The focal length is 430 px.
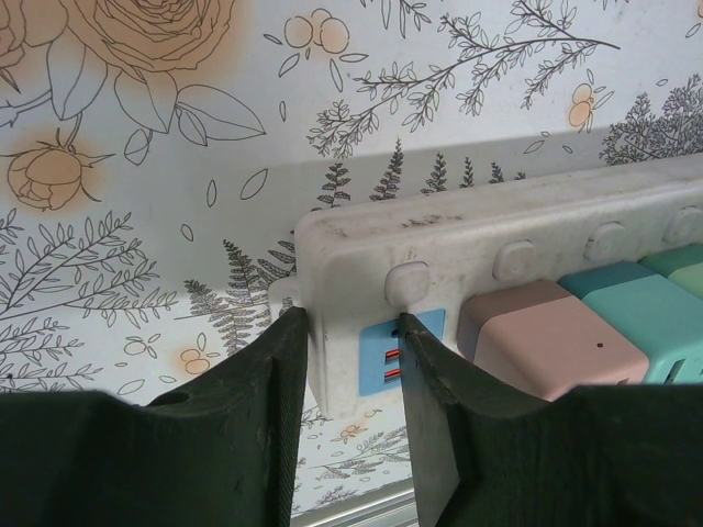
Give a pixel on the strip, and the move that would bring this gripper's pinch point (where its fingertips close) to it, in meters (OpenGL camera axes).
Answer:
[439, 235], offset (0.028, 0.028, 0.014)

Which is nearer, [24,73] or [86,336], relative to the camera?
[24,73]

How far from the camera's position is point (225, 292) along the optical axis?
15.4 cm

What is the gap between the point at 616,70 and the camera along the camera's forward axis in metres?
0.164

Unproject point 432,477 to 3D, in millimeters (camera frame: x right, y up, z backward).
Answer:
(16, -40, -81)

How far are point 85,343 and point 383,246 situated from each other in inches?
4.19

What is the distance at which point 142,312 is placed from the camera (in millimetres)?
147

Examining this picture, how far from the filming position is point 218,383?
0.272 feet

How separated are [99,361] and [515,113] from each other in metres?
0.175

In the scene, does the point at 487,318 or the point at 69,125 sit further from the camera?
the point at 487,318

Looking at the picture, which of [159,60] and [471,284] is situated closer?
[159,60]

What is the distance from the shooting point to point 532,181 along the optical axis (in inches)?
6.52

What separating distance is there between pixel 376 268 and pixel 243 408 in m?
0.072

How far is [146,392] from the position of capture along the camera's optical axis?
6.48 inches

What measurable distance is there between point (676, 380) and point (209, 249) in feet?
0.527

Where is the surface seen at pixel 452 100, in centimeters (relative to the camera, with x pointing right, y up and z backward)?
(3.6, 5.6, -14.7)

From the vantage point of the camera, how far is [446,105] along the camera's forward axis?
147 mm

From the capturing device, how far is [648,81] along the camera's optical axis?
0.566 ft

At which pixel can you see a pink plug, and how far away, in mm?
[544,335], 135 mm
